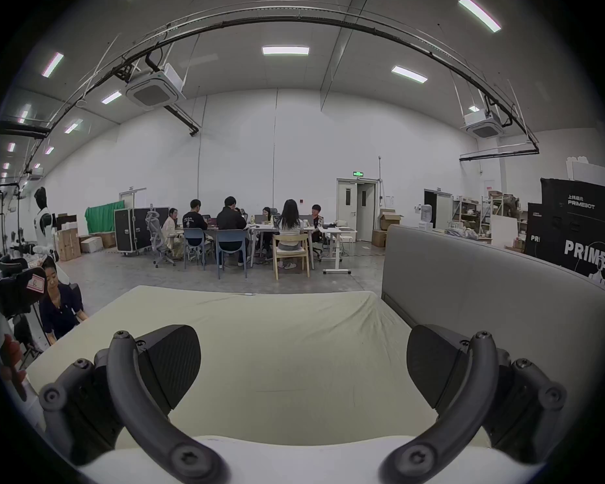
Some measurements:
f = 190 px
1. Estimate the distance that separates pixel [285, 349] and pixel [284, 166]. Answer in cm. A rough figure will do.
564 centimetres
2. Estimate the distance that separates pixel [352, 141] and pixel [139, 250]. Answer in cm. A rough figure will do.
780 centimetres
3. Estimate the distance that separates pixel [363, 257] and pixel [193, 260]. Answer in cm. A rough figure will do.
402 centimetres
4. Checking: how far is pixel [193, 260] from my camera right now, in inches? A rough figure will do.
148 inches
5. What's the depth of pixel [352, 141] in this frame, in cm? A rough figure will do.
557 centimetres
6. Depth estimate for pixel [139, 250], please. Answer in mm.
4278 millimetres
